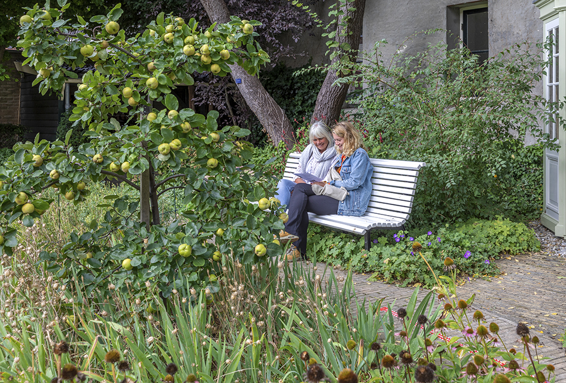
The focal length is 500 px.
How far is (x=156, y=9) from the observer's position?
39.1 feet

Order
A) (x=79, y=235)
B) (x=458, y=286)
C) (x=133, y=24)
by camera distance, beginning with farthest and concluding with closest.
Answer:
1. (x=133, y=24)
2. (x=458, y=286)
3. (x=79, y=235)

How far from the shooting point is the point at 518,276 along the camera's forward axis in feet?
14.4

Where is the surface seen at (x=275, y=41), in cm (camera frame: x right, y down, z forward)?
(-18, -343, 1148)

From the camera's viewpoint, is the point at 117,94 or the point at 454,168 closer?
the point at 117,94

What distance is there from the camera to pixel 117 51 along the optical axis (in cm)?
243

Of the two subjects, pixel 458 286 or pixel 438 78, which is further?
pixel 438 78

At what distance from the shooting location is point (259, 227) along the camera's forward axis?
234 cm

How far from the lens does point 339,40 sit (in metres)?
7.91

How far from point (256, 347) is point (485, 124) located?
4.43m

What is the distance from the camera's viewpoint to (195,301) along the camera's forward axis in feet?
8.16

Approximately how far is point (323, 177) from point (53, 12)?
12.0ft

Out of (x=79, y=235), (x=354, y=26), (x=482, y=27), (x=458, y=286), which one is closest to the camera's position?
(x=79, y=235)

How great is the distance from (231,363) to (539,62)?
5424mm

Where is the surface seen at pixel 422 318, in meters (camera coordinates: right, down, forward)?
(0.46, 0.41, 1.64)

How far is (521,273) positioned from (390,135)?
92.3 inches

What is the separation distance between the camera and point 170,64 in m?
2.30

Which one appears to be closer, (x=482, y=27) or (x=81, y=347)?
(x=81, y=347)

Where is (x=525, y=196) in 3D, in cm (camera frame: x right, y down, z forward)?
(360, 7, 746)

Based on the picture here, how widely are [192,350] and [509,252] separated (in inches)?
164

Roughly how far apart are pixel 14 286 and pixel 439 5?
9615 millimetres

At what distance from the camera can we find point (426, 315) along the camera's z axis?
2586mm

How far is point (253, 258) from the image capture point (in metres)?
2.33
